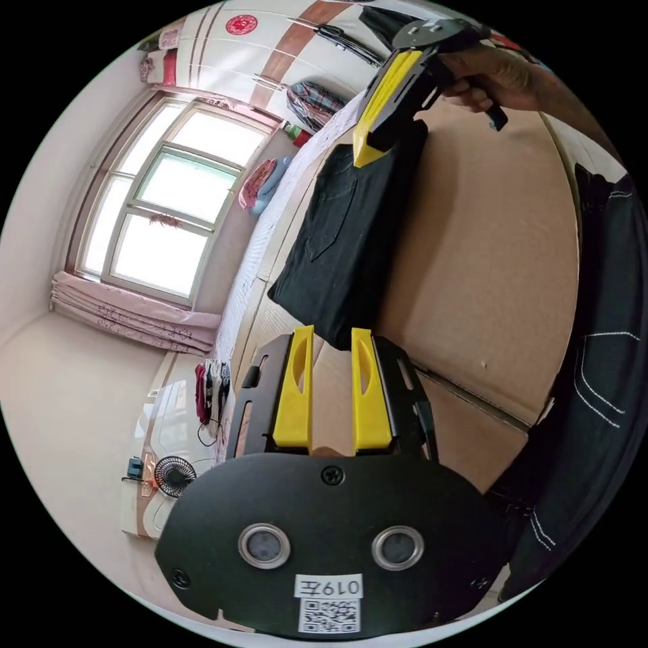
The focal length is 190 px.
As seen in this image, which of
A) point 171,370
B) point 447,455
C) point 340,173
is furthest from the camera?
point 171,370

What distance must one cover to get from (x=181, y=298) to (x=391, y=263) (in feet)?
11.36

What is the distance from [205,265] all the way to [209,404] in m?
2.30

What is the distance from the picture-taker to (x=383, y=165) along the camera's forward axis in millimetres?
239

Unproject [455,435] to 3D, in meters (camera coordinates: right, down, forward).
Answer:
(0.130, 0.108, 0.148)

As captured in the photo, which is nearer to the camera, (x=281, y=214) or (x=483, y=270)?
(x=483, y=270)

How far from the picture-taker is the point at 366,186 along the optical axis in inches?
10.82

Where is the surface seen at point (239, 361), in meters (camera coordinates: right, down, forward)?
(-0.499, 0.184, 1.002)

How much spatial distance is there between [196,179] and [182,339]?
8.893 feet

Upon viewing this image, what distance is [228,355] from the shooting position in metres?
1.51

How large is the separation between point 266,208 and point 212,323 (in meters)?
1.85

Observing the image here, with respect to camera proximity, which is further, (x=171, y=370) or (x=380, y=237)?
(x=171, y=370)

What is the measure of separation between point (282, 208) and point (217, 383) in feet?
4.59

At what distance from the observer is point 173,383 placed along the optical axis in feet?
6.05

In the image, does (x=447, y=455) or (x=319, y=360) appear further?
(x=319, y=360)

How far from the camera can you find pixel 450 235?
19.7cm

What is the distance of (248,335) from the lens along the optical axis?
933 mm

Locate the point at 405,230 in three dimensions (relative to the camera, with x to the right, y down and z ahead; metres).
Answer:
(0.121, -0.153, 0.259)

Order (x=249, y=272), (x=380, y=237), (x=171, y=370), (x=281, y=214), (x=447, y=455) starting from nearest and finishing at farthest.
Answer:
(x=447, y=455)
(x=380, y=237)
(x=281, y=214)
(x=249, y=272)
(x=171, y=370)

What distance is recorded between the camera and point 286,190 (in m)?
1.44

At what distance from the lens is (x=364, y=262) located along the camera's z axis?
0.825ft

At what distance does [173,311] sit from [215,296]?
71.2 centimetres

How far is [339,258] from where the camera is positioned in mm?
305
